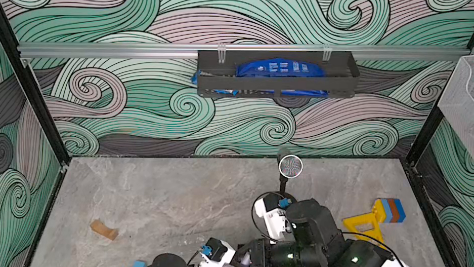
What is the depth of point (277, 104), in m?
1.135
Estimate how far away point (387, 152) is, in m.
1.275
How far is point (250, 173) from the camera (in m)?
1.203
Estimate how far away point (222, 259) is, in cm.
64.2
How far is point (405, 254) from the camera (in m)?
1.007
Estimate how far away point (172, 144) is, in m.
1.228
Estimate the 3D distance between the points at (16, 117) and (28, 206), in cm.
25.4
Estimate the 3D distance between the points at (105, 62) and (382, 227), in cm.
91.3
